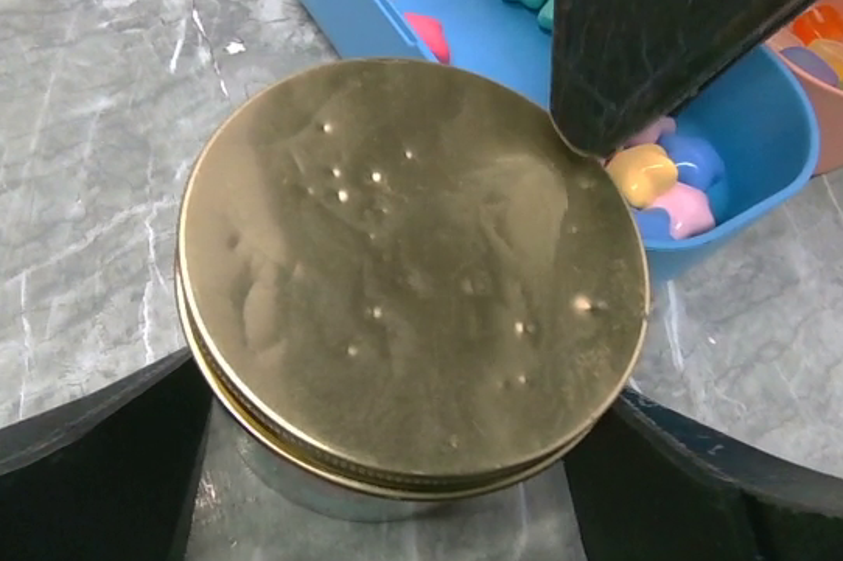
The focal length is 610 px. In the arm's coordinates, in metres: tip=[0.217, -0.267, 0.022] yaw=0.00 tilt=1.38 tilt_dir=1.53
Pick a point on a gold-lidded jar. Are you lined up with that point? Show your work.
Gold-lidded jar: pixel (412, 282)
Going straight down, the gripper lands at: (378, 365)
Gap right in the image ≈ -0.003 m
Gap up in the image ≈ -0.006 m (measured in the arm's xy plane; from this camera angle, the point appears above the landing spot)
Image right, in the arm's axes = (cos(yaw), sin(yaw)) = (cos(0.00), sin(0.00)) = (1.000, 0.000)
Image up, in the arm's axes = (-sin(yaw), cos(yaw)) = (0.000, 1.000)
Move = gap right * image right + gap up * image up = -0.003 * (1.000, 0.000) + (-0.006) * (0.000, 1.000) = (-0.003, -0.006) m
Target = tip + move = (0.217, -0.267) + (-0.003, -0.006) = (0.214, -0.273) m
Length of the move = sqrt((-0.003)^2 + (-0.006)^2) = 0.007 m
Lined up (within 0.02 m)? 0.007 < 0.02, so yes
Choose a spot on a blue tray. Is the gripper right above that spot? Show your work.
Blue tray: pixel (755, 114)
Going straight down, the gripper lands at: (378, 365)
Gap right in the image ≈ 0.111 m
Gap up in the image ≈ 0.083 m
Image right, in the arm's axes = (cos(yaw), sin(yaw)) = (cos(0.00), sin(0.00)) = (1.000, 0.000)
Image up, in the arm's axes = (-sin(yaw), cos(yaw)) = (0.000, 1.000)
Move = gap right * image right + gap up * image up = 0.111 * (1.000, 0.000) + 0.083 * (0.000, 1.000) = (0.111, 0.083) m
Target = tip + move = (0.217, -0.267) + (0.111, 0.083) = (0.328, -0.184) m
Length of the move = sqrt(0.111^2 + 0.083^2) = 0.139 m
Lined up (within 0.02 m)? 0.139 >= 0.02, so no
